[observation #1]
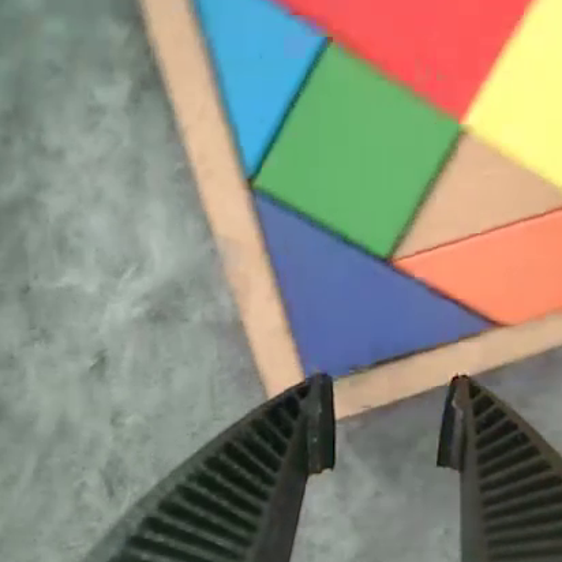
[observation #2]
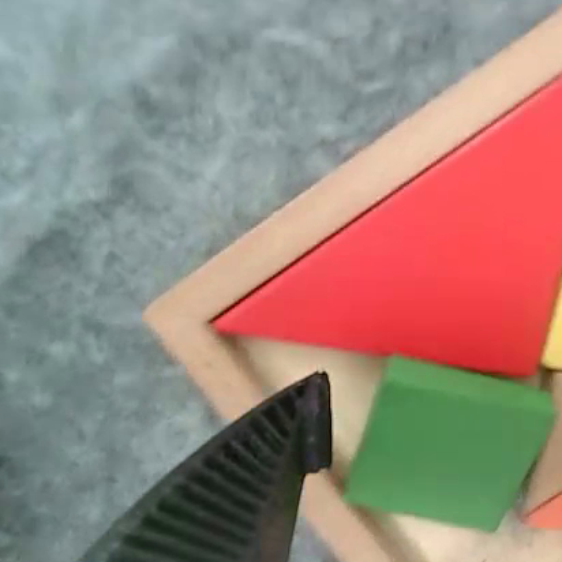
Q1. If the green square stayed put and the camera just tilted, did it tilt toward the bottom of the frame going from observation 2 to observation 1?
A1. yes

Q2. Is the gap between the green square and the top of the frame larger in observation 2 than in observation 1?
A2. yes

